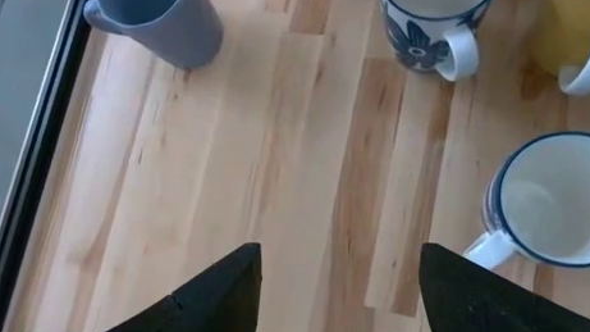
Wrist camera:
Seen from the camera, the point at (408,140) lies at a depth of 38.2 cm.
Behind the point at (562,264), at a greater camera distance, sits the point at (405,277), by 11.4 cm.
The point at (392,92) appears at a camera distance of 39.6 cm.
The camera sees the point at (263,127) at a depth of 41.9 cm.
The point at (216,94) is at a depth of 44.0 cm.
The estimated depth of the point at (238,160) from the camera is 41.7 cm.
